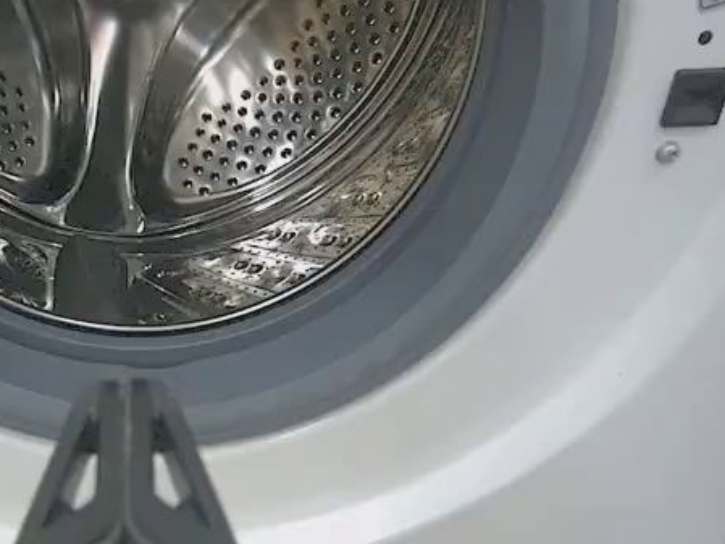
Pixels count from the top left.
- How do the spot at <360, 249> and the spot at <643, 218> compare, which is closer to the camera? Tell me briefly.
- That's the spot at <643, 218>.
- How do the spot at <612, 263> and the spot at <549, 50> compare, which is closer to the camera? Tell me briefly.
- That's the spot at <549, 50>.
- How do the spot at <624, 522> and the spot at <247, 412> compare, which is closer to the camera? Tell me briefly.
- That's the spot at <247, 412>.
